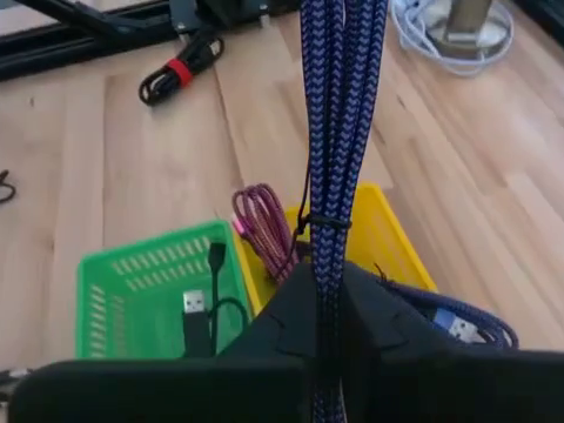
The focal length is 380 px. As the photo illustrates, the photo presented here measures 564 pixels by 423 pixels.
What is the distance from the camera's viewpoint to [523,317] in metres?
0.280

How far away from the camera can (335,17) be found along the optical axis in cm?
9.5

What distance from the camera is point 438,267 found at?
1.002 feet

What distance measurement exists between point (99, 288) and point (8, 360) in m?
0.103

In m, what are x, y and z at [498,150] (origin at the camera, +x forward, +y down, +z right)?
(0.361, -0.058, 0.207)

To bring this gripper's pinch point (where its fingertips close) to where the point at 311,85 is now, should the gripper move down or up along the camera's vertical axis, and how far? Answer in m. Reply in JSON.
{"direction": "up", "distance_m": 0.051}

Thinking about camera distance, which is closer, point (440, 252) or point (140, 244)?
point (140, 244)

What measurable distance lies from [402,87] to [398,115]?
0.044 metres

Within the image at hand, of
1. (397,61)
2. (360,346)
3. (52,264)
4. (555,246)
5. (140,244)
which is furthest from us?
(397,61)

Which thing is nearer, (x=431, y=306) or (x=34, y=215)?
(x=431, y=306)

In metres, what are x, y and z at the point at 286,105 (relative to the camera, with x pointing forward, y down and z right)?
(0.419, -0.117, 0.005)

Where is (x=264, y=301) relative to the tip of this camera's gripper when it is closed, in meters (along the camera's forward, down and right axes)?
(0.169, 0.046, -0.023)

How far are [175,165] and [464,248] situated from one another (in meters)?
0.281

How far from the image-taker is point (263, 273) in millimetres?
289

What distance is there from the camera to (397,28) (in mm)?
430

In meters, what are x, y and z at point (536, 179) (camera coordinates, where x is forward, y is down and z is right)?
(0.341, -0.029, 0.230)

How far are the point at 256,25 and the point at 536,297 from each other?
1.449 ft

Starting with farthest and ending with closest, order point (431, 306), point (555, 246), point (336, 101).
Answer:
point (555, 246)
point (431, 306)
point (336, 101)

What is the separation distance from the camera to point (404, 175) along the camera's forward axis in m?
0.356

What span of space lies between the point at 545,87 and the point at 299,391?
479 mm

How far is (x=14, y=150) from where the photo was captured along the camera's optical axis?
42.2 centimetres

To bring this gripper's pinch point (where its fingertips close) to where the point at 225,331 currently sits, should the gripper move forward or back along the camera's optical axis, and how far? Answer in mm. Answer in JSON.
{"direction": "forward", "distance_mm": 135}

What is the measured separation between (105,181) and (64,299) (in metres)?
0.123

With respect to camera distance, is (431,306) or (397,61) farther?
(397,61)

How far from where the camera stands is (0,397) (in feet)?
0.907

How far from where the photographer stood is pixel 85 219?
36.3 cm

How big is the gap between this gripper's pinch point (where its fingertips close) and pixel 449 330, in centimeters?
13.7
